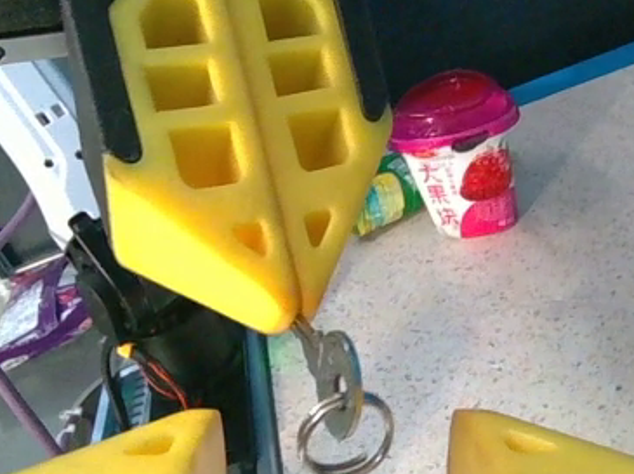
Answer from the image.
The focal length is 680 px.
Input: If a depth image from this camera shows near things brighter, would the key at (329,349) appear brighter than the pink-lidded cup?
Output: yes
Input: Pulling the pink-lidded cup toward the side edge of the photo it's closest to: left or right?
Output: right
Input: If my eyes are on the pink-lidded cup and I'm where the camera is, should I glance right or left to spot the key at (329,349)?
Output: left
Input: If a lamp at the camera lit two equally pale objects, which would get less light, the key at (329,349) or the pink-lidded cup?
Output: the pink-lidded cup
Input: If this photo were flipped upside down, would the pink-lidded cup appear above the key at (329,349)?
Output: no
